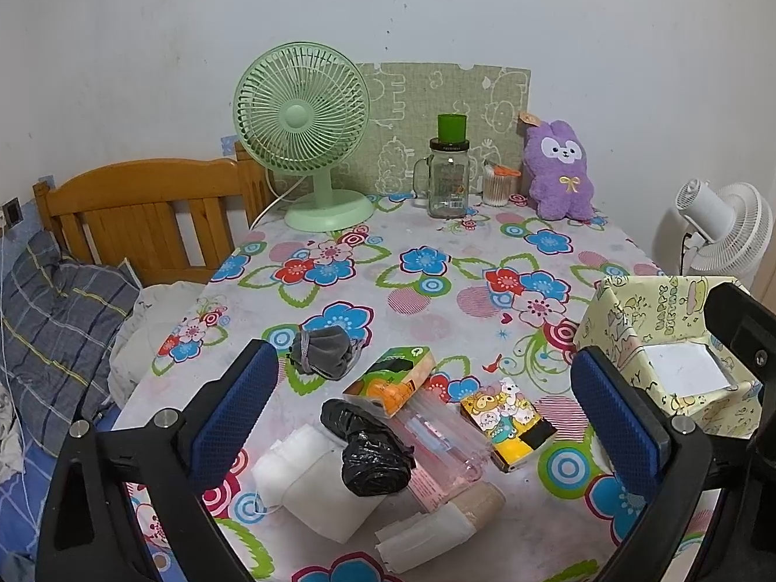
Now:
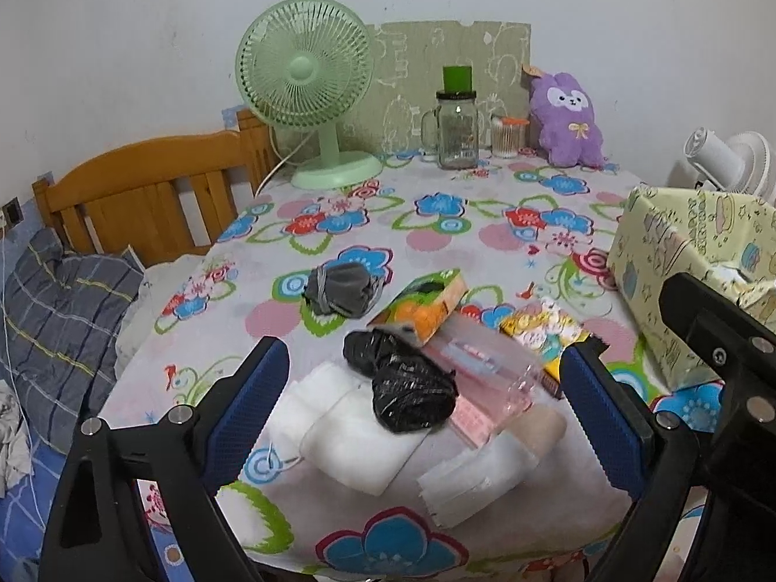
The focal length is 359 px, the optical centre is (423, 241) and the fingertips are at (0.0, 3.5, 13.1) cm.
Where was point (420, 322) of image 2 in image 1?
[388, 400]
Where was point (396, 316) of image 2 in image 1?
[367, 391]
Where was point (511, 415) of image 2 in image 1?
[458, 488]
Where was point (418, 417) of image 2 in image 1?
[378, 487]
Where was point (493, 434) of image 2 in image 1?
[441, 502]
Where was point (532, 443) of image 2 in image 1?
[472, 514]
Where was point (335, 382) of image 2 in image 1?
[312, 445]
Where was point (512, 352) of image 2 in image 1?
[465, 434]
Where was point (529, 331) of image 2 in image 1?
[486, 412]
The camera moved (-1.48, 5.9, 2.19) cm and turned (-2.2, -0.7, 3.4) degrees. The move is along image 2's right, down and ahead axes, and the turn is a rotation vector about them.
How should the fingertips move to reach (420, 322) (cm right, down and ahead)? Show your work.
Match in image 1: (388, 400)
Lens distortion: too large to triangulate
Depth by eye ~ 24.4 cm
Right of the camera = (x - centre x) * depth / focal length = (420 - 423) * 24.4 / 359 = -0.2 cm
Down from the camera = (y - centre y) * depth / focal length = (322 - 241) * 24.4 / 359 = 5.5 cm
Offset = (right, down, depth) - fingertips = (-0.2, 5.5, 24.4) - (0.0, 3.5, 13.1) = (-0.2, 2.0, 11.3) cm
Would the fingertips close on that exact spot? no
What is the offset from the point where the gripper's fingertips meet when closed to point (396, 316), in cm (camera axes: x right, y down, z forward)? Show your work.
Match in image 1: (367, 391)
Lens distortion: too large to triangulate
Depth by eye ~ 25.0 cm
Right of the camera = (x - centre x) * depth / focal length = (396 - 423) * 25.0 / 359 = -1.9 cm
Down from the camera = (y - centre y) * depth / focal length = (316 - 241) * 25.0 / 359 = 5.2 cm
Offset = (right, down, depth) - fingertips = (-1.9, 5.2, 25.0) - (0.0, 3.5, 13.1) = (-1.9, 1.7, 11.9) cm
Would the fingertips close on that exact spot? no
